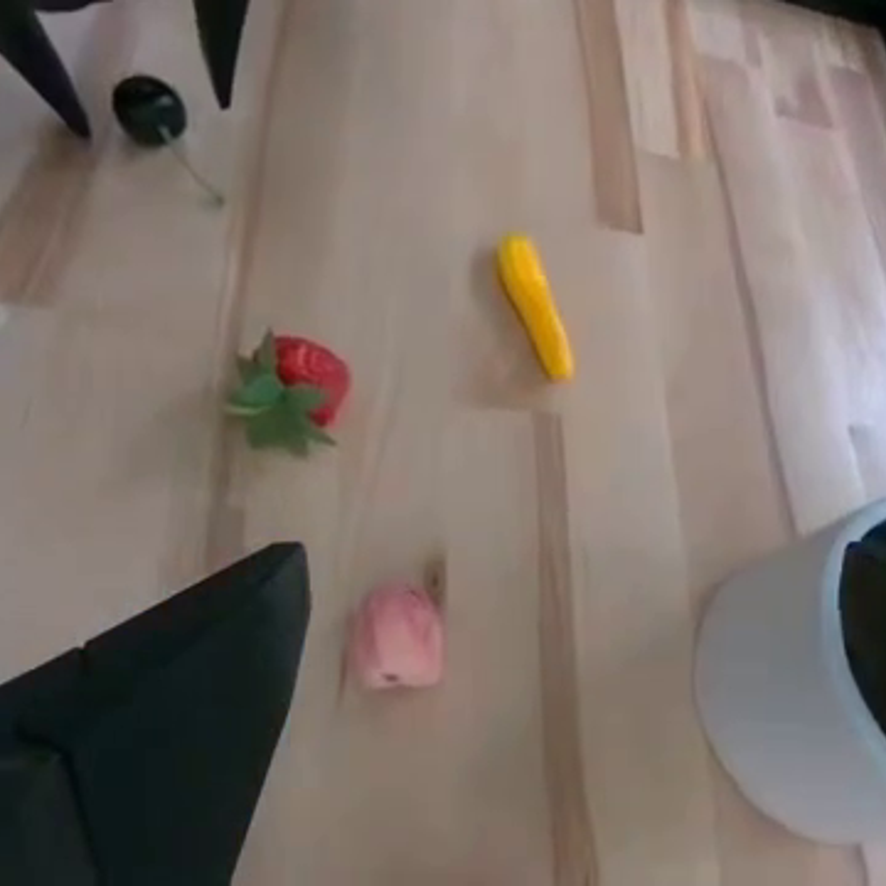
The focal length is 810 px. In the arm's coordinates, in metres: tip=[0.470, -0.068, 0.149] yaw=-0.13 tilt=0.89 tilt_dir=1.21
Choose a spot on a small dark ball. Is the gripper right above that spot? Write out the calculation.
Small dark ball: at (146, 102)
Spot straight below the gripper: (415, 739)
Offset right in the image ≈ -0.117 m
Offset up in the image ≈ 0.208 m
Image right, in the arm's axes = (cos(yaw), sin(yaw)) = (cos(-0.13), sin(-0.13)) = (0.992, -0.130)
Image up, in the arm's axes = (-sin(yaw), cos(yaw)) = (0.130, 0.992)
Move = offset right · image right + offset up · image up = -0.117 · (0.992, -0.130) + 0.208 · (0.130, 0.992) = (-0.089, 0.222) m
New position = tip + move = (0.470, -0.068) + (-0.089, 0.222) = (0.381, 0.154) m
Distance to move = √((-0.089)² + 0.222²) = 0.239 m
Lined up (within 0.02 m)? 0.239 ≥ 0.02, so no
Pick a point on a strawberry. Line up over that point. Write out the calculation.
Strawberry: at (294, 377)
Spot straight below the gripper: (415, 739)
Offset right in the image ≈ -0.049 m
Offset up in the image ≈ 0.098 m
Image right, in the arm's axes = (cos(yaw), sin(yaw)) = (cos(-0.13), sin(-0.13)) = (0.992, -0.130)
Image up, in the arm's axes = (-sin(yaw), cos(yaw)) = (0.130, 0.992)
Move = offset right · image right + offset up · image up = -0.049 · (0.992, -0.130) + 0.098 · (0.130, 0.992) = (-0.036, 0.104) m
New position = tip + move = (0.470, -0.068) + (-0.036, 0.104) = (0.434, 0.036) m
Distance to move = √((-0.036)² + 0.104²) = 0.110 m
Lined up already (within 0.02 m)? 0.110 ≥ 0.02, so no
